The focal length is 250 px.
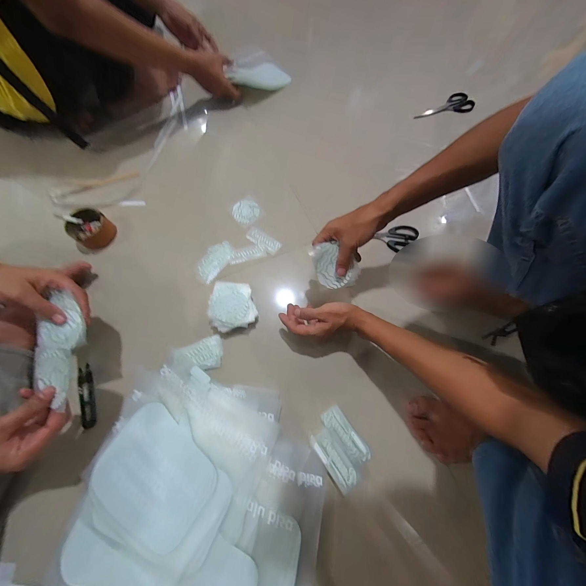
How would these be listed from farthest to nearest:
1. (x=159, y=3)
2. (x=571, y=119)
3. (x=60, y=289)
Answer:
(x=159, y=3) > (x=60, y=289) > (x=571, y=119)

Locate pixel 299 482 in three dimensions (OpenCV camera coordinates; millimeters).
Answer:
(11, 321, 418)

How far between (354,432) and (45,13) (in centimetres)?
94.7

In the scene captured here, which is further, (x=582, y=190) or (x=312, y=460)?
(x=312, y=460)

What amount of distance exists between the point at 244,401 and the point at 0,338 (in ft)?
1.479

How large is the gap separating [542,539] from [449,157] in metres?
0.435

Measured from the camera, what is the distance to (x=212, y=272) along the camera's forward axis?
0.567 m

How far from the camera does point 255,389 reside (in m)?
0.463

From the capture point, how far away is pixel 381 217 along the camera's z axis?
39.7 centimetres

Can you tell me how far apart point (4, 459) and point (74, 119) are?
0.803 meters

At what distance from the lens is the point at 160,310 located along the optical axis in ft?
1.805

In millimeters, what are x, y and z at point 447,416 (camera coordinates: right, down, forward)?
(288, 232, 461)

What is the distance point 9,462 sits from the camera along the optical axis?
0.315 m

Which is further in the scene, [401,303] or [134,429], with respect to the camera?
[401,303]

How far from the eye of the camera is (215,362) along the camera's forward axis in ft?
1.633

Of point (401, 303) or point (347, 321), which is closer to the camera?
point (347, 321)

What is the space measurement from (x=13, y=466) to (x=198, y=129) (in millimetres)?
821

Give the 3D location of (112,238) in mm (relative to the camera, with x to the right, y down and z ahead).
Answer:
(-429, -130, 586)

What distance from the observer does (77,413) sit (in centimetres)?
46.9

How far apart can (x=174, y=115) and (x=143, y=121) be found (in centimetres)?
12.5

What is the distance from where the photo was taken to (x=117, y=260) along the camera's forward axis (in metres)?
0.571

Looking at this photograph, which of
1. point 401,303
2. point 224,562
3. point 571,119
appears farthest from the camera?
point 401,303

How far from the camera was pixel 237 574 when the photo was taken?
35.6cm
